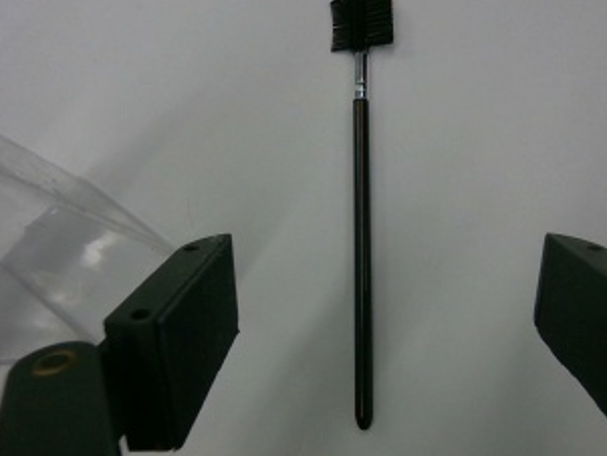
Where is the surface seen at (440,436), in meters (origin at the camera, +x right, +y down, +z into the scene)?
(0.044, 0.067, 0.135)

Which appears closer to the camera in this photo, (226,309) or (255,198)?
(226,309)

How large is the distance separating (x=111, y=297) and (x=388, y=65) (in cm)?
13.6

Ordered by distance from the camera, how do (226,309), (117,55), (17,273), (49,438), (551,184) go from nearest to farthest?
(49,438), (226,309), (551,184), (17,273), (117,55)

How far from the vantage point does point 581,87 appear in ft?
0.508

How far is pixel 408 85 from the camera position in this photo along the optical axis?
0.550 feet

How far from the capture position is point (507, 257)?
0.145 metres

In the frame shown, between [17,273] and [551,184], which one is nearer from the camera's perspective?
[551,184]

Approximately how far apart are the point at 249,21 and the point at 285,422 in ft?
0.516

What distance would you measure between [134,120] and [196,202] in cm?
4.6

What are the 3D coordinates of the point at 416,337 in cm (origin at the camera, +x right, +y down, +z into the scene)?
(3.8, 3.7, 14.4)

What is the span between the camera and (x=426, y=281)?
148 mm

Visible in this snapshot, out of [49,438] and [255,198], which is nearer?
[49,438]

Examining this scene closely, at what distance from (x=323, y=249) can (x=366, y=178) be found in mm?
30

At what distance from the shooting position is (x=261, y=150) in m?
0.172

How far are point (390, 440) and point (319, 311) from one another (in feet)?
0.155

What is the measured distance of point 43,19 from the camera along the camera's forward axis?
0.205m

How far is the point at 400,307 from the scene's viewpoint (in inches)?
5.83

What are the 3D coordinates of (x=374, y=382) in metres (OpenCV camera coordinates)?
(0.024, 0.051, 0.144)

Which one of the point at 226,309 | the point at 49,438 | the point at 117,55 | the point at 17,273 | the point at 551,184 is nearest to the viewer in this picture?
the point at 49,438

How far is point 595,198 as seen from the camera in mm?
145

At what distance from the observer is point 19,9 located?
0.209 metres
